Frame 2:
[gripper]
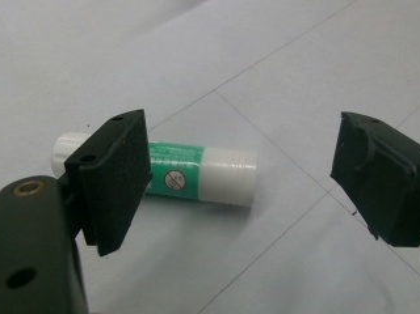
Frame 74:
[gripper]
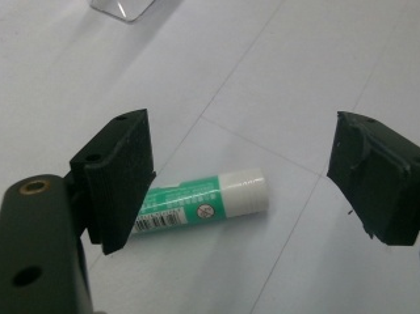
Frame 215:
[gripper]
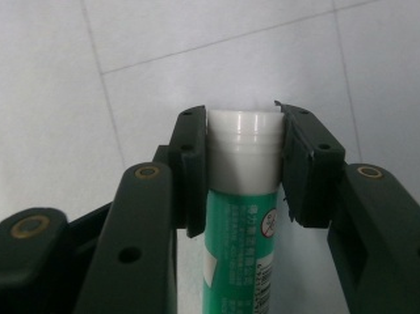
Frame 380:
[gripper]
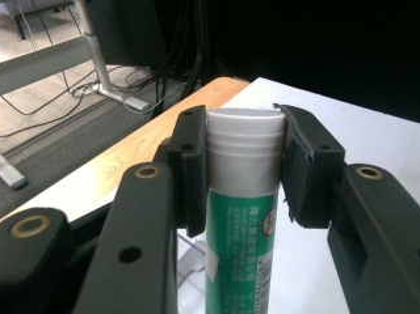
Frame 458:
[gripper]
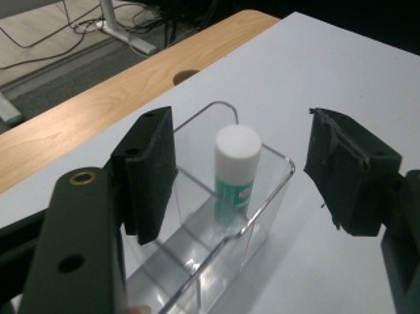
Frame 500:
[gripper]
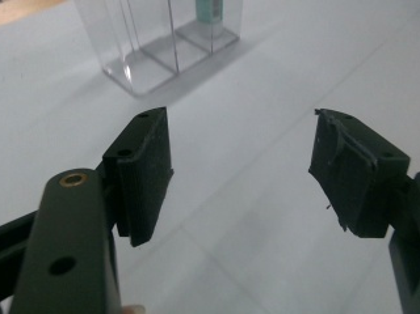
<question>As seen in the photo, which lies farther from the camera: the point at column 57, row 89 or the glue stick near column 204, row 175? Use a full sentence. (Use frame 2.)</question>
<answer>Depth comparison of the point at column 57, row 89 and the glue stick near column 204, row 175: the farther is the point at column 57, row 89.</answer>
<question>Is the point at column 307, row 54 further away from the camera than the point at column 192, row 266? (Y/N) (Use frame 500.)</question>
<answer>Y</answer>
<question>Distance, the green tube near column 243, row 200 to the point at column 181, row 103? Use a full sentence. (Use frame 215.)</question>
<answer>A string stretched from the green tube near column 243, row 200 to the point at column 181, row 103 would measure 1.8 inches.</answer>
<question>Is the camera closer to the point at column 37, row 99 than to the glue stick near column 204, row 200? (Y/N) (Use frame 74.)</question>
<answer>N</answer>
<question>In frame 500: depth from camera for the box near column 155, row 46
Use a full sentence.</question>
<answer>From where the picture was taken, the box near column 155, row 46 is about 8.5 inches away.</answer>
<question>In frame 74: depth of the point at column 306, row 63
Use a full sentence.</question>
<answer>The estimated depth of the point at column 306, row 63 from the camera is 8.4 inches.</answer>
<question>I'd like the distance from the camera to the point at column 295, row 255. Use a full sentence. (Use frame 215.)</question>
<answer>The estimated depth of the point at column 295, row 255 from the camera is 4.5 inches.</answer>
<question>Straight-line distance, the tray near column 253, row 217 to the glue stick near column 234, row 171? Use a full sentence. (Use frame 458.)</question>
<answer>Measured in 3D, the distance from the tray near column 253, row 217 to the glue stick near column 234, row 171 is 1.2 inches.</answer>
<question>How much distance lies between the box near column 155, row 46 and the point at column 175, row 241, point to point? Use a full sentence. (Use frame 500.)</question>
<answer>The 3D distance between the box near column 155, row 46 and the point at column 175, row 241 comes to 5.6 inches.</answer>
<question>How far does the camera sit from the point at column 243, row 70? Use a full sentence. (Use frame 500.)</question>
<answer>By my estimate, the point at column 243, row 70 is 10.0 inches from the camera.</answer>
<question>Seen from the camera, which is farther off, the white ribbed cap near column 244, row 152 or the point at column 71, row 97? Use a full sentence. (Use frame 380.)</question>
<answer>Between the white ribbed cap near column 244, row 152 and the point at column 71, row 97, the one lying at greater depth is the point at column 71, row 97.</answer>
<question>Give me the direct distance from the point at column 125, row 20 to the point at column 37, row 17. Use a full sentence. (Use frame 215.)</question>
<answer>Between the point at column 125, row 20 and the point at column 37, row 17, the distance is 1.5 inches.</answer>
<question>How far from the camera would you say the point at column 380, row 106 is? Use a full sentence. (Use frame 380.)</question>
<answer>The photo places the point at column 380, row 106 at a depth of 42.3 inches.</answer>
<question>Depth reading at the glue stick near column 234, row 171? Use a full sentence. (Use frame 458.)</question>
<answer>The estimated depth of the glue stick near column 234, row 171 from the camera is 6.2 inches.</answer>
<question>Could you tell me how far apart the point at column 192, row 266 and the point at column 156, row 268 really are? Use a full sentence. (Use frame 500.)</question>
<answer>The point at column 192, row 266 and the point at column 156, row 268 are 0.8 inches apart.</answer>
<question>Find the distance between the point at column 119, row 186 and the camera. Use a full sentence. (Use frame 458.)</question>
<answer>The photo places the point at column 119, row 186 at a depth of 3.3 inches.</answer>
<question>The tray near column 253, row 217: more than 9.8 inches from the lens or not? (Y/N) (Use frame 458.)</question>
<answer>N</answer>
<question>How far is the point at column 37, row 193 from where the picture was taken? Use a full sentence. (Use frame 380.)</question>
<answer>The point at column 37, row 193 has a depth from the camera of 49.6 inches.</answer>
